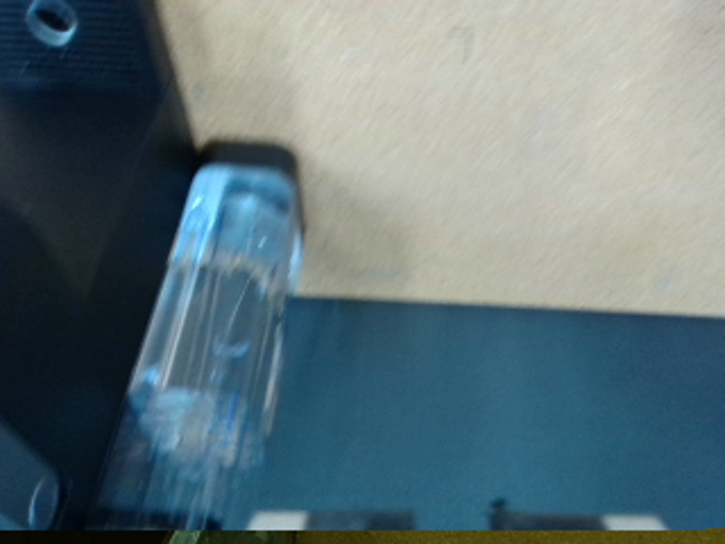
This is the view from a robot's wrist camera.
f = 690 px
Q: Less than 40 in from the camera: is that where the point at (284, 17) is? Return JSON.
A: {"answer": true}
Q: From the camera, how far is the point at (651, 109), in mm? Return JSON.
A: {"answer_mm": 483}
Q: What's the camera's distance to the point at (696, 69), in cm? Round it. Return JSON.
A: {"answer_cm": 45}
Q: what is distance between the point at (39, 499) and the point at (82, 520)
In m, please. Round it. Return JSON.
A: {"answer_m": 0.05}
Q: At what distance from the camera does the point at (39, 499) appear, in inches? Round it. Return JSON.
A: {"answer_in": 13}
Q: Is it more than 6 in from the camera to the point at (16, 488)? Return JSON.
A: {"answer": true}
